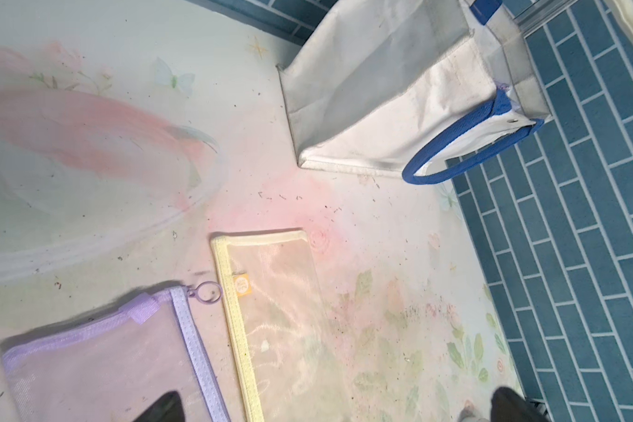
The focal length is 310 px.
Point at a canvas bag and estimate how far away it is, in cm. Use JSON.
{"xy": [410, 81], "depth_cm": 32.3}
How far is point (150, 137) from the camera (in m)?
0.307
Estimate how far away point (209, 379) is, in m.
0.278
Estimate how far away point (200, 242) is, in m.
0.308
